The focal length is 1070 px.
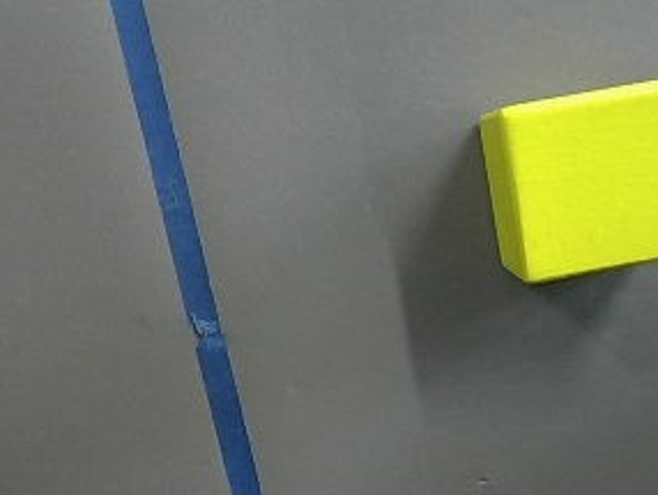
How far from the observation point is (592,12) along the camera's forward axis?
0.335m

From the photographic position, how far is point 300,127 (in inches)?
13.32

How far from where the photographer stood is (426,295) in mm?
342

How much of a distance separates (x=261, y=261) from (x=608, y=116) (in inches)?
4.63

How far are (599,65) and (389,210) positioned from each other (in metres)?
0.080

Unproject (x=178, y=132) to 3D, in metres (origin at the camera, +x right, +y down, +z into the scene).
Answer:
(-0.047, -0.036, 0.339)

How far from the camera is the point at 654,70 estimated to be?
336 millimetres

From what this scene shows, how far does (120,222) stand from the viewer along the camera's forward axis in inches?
13.42

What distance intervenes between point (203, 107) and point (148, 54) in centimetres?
2.3

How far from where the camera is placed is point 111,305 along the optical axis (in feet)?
1.125

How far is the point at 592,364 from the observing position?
13.52 inches

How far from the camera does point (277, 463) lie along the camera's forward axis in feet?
1.137

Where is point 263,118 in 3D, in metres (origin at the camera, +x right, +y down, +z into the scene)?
(-0.020, -0.040, 0.338)

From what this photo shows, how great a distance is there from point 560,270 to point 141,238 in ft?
0.434

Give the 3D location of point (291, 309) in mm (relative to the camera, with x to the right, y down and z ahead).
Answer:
(-12, 20, 343)

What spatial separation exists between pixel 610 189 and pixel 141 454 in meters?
0.170

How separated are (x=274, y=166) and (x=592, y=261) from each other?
0.345 feet

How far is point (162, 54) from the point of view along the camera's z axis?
13.27 inches
